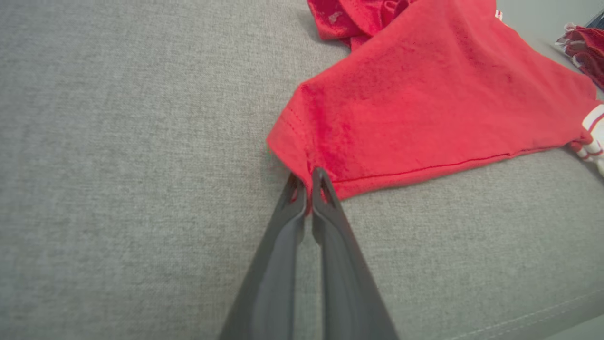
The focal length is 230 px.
<question>Estimate how far from the lens the spot at column 199, row 48 is.</question>
<answer>Around 13.2 cm</answer>
<question>Estimate how far from the lens the spot at column 132, row 231 is.</question>
<answer>Around 8.8 cm</answer>
<question>Estimate how far from the lens the spot at column 421, row 206 is.</question>
<answer>Around 12.8 cm</answer>
